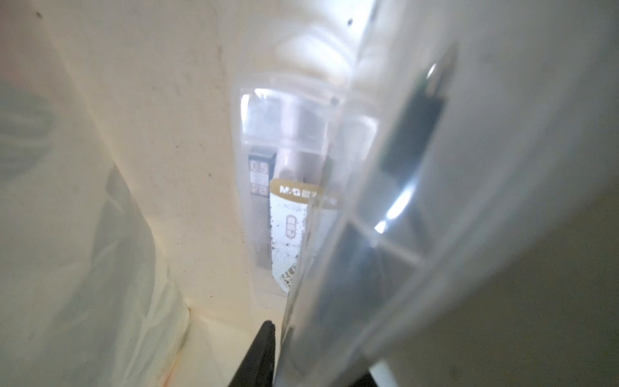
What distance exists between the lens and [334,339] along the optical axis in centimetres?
13.4

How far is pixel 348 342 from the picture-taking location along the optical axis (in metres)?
0.13

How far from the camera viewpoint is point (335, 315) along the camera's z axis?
0.453 ft
